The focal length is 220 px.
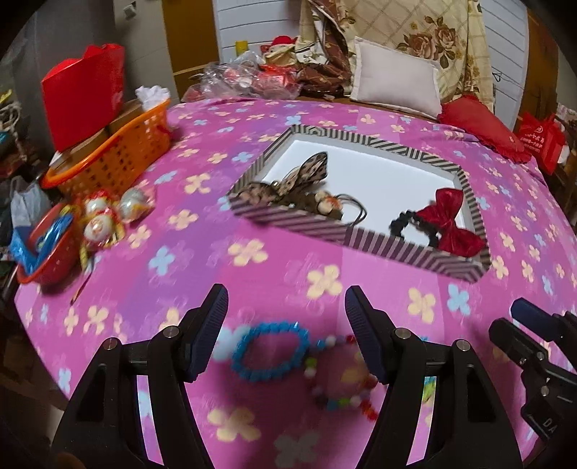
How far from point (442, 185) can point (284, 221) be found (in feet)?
0.961

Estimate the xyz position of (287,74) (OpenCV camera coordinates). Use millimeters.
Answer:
(10, -655, 729)

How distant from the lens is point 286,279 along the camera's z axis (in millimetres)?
224

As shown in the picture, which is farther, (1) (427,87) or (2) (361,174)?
(1) (427,87)

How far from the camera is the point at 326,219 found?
0.222m

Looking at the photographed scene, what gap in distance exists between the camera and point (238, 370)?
163 millimetres

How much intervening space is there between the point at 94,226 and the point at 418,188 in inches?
19.96

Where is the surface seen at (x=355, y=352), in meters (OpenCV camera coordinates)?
(0.061, 0.102, 0.170)

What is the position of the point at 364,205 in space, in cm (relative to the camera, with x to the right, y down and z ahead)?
(10.7, -4.2, 28.6)

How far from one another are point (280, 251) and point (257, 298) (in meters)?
0.060

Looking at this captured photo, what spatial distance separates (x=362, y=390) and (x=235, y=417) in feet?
0.354

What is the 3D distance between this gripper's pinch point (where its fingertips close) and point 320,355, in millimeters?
84

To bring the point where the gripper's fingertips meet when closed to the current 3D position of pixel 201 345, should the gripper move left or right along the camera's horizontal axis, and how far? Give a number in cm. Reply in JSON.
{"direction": "left", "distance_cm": 3.2}

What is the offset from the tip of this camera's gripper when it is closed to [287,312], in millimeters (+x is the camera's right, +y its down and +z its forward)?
(3, 36, 70)

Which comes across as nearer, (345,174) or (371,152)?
(345,174)

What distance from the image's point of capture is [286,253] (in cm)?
24.4

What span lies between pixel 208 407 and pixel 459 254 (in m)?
0.310

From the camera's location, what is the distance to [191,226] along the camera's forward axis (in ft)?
0.918

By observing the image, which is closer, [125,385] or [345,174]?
[125,385]

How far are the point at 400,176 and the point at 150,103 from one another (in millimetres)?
512

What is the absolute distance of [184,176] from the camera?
362 millimetres

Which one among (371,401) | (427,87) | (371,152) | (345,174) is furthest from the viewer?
(427,87)

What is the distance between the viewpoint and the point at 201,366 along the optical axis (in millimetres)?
71

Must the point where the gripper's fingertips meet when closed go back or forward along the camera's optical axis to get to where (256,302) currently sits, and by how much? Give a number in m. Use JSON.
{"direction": "forward", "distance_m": 0.078}

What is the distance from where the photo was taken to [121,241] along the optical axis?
0.882 feet

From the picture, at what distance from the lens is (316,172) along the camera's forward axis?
27.3cm

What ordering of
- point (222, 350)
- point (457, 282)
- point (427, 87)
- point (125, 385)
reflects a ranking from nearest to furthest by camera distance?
point (125, 385), point (222, 350), point (457, 282), point (427, 87)
